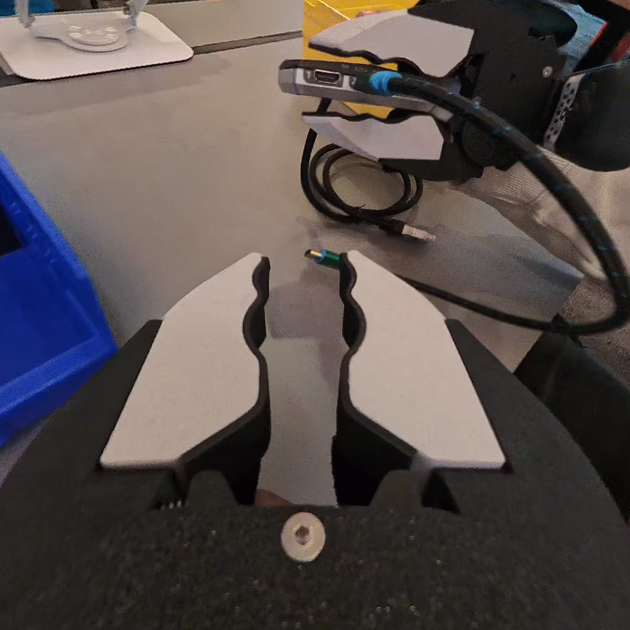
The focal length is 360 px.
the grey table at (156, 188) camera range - 0.347 m
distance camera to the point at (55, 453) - 0.065 m
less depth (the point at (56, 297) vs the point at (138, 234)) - the point at (56, 297)
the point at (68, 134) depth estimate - 0.362 m
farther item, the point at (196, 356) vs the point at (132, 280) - the point at (132, 280)
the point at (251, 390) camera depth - 0.076 m
